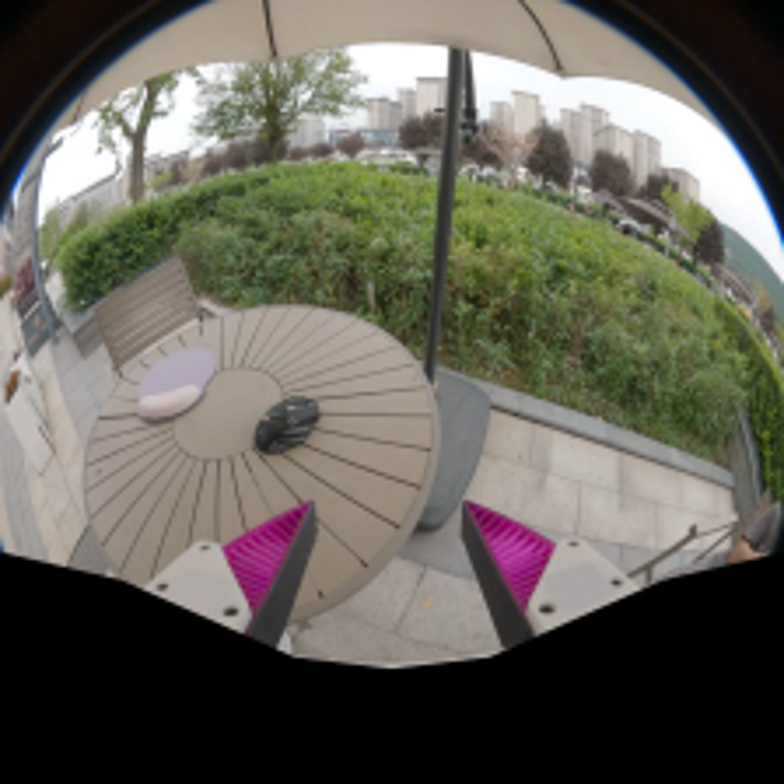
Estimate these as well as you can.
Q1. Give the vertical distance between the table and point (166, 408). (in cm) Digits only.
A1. 2.0

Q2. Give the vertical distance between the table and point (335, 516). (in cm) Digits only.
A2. 0.0

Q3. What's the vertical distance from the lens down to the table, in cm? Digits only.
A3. 41.4

